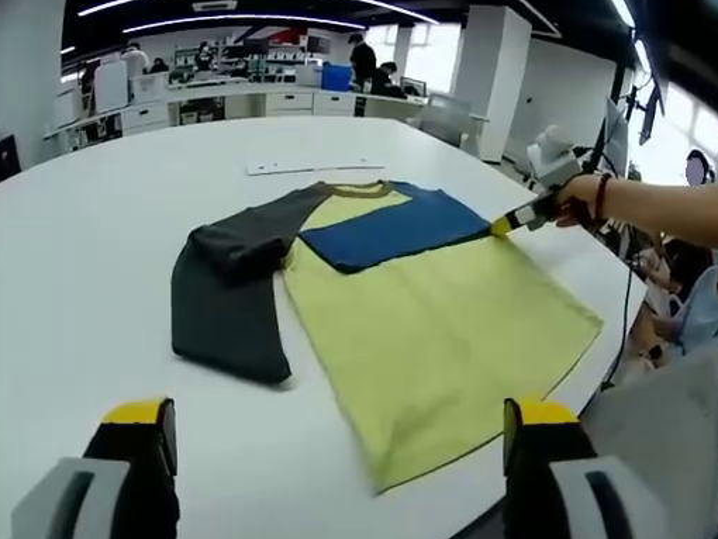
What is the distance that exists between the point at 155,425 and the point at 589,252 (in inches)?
28.34

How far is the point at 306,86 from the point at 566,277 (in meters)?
2.84

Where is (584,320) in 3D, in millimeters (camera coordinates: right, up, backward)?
(318, -66, -322)

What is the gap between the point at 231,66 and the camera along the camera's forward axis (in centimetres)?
432.9

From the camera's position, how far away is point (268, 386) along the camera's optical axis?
0.667ft

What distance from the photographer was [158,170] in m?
0.51

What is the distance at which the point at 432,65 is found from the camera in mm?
4487

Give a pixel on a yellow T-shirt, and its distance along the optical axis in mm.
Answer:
(435,341), 263 mm

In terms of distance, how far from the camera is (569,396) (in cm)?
22.9

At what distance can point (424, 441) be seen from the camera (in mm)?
184

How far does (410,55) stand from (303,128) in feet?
18.80

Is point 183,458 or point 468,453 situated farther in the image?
point 468,453

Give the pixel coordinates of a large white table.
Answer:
[41,313]

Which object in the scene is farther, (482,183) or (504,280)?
(482,183)

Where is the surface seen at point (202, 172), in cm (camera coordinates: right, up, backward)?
(-30.9, 19.8, -51.2)

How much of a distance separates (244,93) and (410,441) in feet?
8.09

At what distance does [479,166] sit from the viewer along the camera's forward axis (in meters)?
0.81

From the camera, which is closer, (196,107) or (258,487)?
(258,487)

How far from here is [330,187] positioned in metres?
0.48
